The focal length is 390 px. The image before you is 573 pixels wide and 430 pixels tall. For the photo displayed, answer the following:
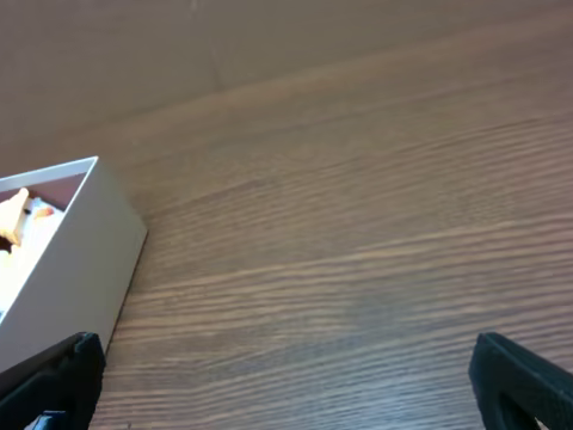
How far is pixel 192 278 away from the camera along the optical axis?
326 mm

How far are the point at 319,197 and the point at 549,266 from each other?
0.187 m

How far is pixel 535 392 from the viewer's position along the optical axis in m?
0.072

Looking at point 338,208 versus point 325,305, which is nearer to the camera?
point 325,305

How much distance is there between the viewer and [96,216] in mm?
308

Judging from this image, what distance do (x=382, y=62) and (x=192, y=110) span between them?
0.283 meters

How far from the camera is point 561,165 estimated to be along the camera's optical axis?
1.053 ft

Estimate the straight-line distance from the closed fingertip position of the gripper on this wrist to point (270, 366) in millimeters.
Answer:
172

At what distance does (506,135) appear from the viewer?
1.197 feet

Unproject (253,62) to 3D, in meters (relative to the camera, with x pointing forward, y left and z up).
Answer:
(0.579, 0.049, 0.228)

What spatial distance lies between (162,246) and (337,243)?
0.166 meters

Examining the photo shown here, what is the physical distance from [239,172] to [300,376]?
24.3cm

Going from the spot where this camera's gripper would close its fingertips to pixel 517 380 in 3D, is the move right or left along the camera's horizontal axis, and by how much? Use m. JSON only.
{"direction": "right", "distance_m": 0.047}

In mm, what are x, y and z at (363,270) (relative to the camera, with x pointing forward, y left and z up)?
(292, -58, -42)

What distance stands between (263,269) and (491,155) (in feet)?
0.749

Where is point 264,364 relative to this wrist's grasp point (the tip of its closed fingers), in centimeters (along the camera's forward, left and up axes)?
(16.1, 1.3, -6.4)

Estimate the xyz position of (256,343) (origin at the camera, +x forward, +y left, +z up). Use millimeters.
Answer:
(269, 21, -89)

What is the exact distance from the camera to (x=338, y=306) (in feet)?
0.900

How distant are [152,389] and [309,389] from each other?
0.109 metres

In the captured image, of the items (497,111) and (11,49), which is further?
(11,49)

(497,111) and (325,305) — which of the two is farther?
(497,111)

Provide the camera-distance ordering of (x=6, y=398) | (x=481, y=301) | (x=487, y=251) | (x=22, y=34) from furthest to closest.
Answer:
(x=22, y=34) > (x=487, y=251) > (x=481, y=301) > (x=6, y=398)

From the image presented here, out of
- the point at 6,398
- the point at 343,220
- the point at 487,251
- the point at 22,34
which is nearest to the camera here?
the point at 6,398

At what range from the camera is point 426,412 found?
0.213 metres

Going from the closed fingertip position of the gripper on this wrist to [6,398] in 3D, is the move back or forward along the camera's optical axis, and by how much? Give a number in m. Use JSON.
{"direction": "back", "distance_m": 0.031}

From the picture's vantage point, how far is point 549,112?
0.374 metres

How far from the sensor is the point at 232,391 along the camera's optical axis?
9.74 inches
